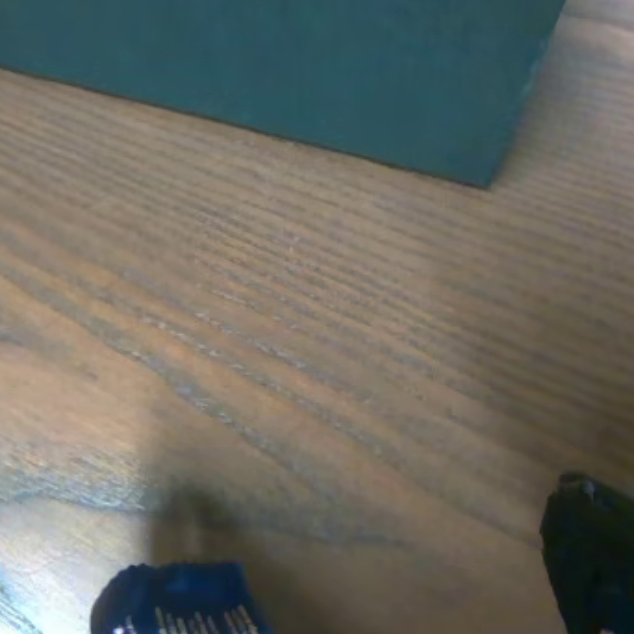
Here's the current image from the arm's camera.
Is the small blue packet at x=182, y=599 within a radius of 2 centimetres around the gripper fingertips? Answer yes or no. no
